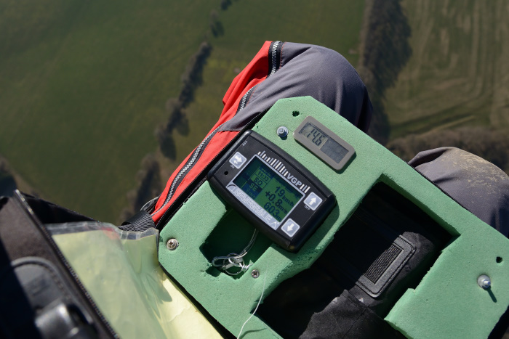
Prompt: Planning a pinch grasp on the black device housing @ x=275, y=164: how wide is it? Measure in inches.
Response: 2.7

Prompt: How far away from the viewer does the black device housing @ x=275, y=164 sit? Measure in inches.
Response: 15.0

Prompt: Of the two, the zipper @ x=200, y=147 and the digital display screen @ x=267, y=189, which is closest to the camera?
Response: digital display screen

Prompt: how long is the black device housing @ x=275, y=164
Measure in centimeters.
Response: 10.5

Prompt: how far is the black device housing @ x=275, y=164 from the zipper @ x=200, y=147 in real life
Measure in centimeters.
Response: 12.8

